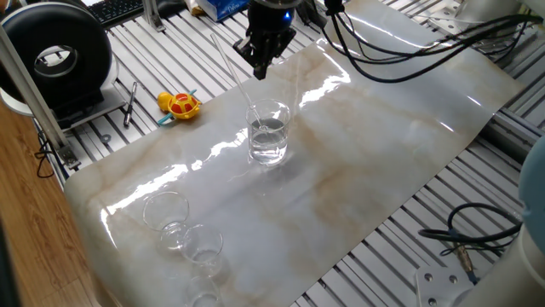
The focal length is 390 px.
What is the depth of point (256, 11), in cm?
61.2
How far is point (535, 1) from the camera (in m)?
0.356
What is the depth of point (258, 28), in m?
0.636
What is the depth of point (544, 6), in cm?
35.1
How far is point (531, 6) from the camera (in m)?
0.367
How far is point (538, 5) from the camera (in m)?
0.356
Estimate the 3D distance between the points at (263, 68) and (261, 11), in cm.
13.2
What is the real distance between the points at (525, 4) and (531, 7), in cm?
0.7
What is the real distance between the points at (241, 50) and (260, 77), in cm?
9.7
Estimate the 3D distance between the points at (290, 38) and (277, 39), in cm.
4.5
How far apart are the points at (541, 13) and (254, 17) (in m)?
0.389
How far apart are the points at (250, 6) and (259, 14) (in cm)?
2.2
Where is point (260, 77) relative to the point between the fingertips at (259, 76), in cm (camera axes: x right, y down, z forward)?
0.2, 0.4, -1.4
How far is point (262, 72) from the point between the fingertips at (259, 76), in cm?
2.3
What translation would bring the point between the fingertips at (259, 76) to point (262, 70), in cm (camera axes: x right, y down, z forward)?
0.7, -0.6, -2.6
